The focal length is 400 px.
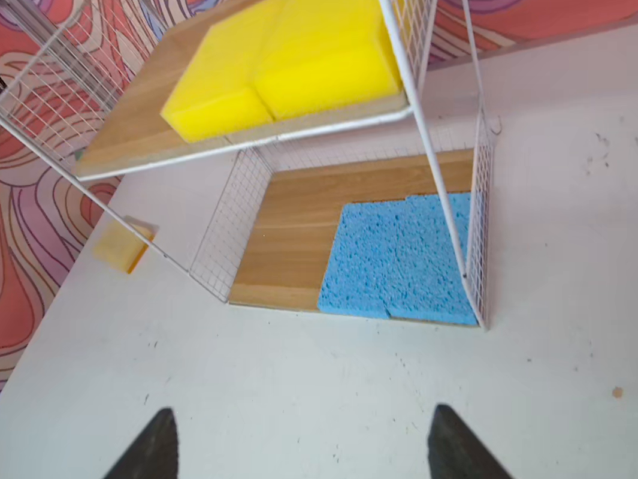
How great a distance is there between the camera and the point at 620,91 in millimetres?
424

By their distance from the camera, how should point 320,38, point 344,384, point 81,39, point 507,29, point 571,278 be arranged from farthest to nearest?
point 81,39
point 507,29
point 344,384
point 571,278
point 320,38

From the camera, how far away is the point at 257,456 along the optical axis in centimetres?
40.4

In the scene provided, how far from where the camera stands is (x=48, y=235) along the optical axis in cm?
75.5

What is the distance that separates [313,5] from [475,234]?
0.230 meters

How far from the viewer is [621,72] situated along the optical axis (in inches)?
17.11

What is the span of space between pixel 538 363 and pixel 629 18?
16.11 inches

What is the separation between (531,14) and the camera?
0.506 metres

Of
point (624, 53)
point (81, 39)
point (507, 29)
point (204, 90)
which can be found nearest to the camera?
point (204, 90)

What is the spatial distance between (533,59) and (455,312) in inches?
13.17

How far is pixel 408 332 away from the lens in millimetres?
397

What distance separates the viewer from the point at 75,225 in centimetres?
79.7

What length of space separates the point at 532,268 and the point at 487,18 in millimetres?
334

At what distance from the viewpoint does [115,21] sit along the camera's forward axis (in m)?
0.684

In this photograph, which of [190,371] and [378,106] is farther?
[190,371]

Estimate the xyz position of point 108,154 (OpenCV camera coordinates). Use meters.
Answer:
(-0.168, -0.064, 0.307)

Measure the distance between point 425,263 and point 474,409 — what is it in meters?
0.118

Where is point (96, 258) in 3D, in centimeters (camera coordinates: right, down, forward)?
(-40.1, 2.9, 70.7)

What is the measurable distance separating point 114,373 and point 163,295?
0.110m

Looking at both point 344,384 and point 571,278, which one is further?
point 344,384

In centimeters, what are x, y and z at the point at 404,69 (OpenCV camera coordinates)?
(3.5, -6.7, 16.6)

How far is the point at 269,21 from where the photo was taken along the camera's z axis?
22.1 centimetres

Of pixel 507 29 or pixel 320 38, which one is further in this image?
pixel 507 29
